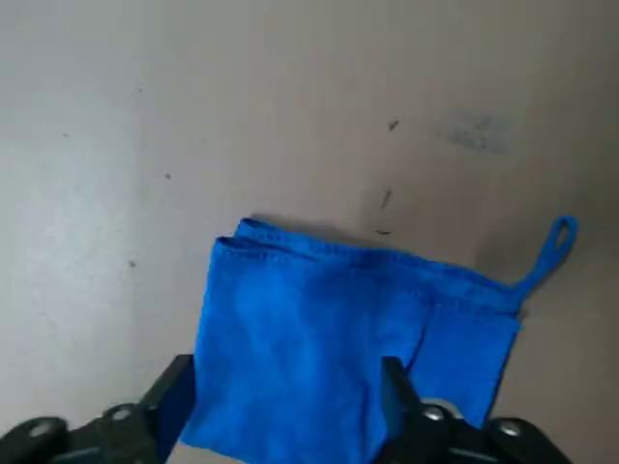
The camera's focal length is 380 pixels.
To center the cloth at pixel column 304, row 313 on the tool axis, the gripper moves 0.5 centimetres right and 0.7 centimetres up.
